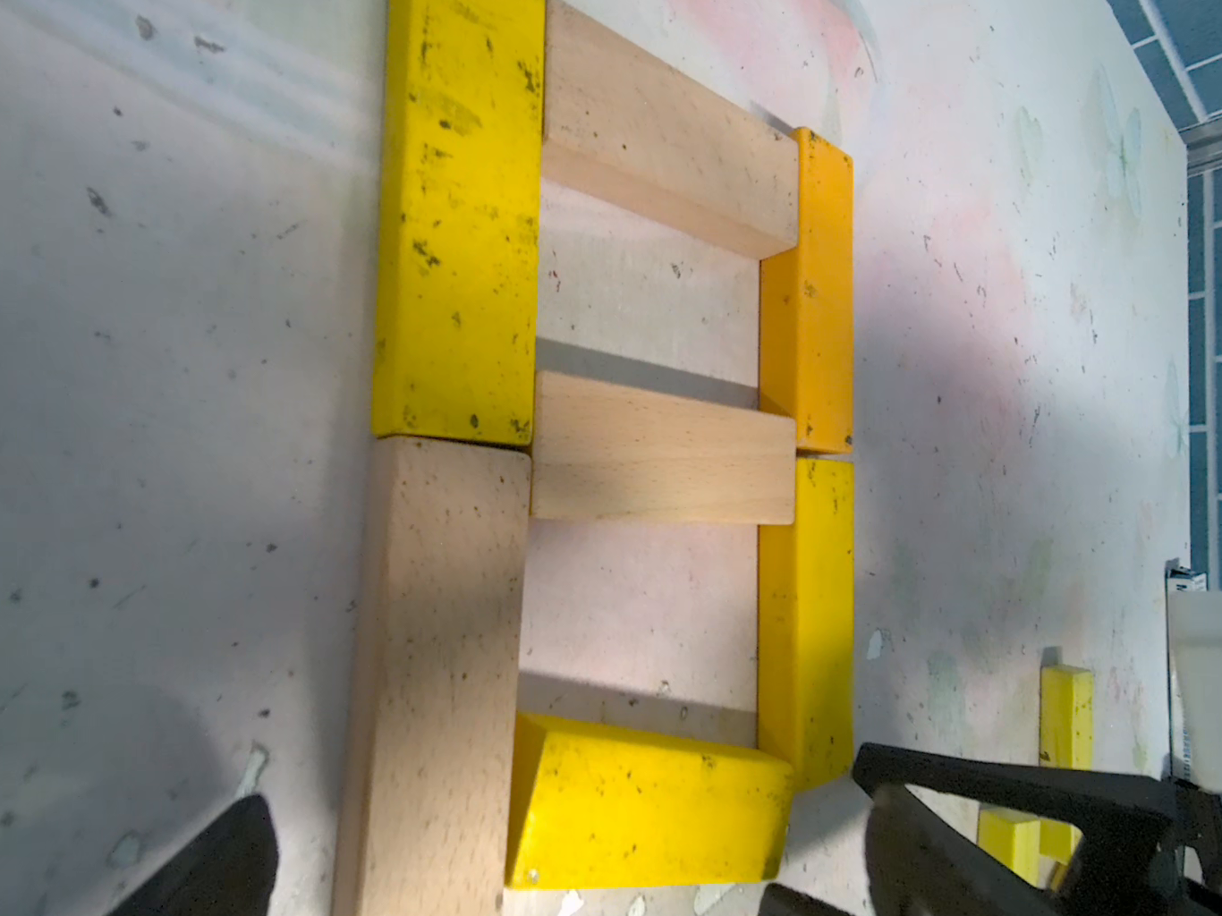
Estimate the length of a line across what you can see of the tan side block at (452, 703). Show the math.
Actual size: about 3.1 cm
Edges: (350, 694), (516, 709)
Apparent size = sqrt((516 - 350)^2 + (709 - 694)^2) = 167 px
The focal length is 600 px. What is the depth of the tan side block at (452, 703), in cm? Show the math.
Depth = focal length * actual size / apparent size = 600 * 3.1 / 167 = 11.1 cm
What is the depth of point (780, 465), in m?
0.171
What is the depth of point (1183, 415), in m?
0.536
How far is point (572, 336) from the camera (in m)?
0.147
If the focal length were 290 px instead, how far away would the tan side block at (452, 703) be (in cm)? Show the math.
Depth = focal length * actual size / apparent size = 290 * 3.1 / 167 = 5.4 cm
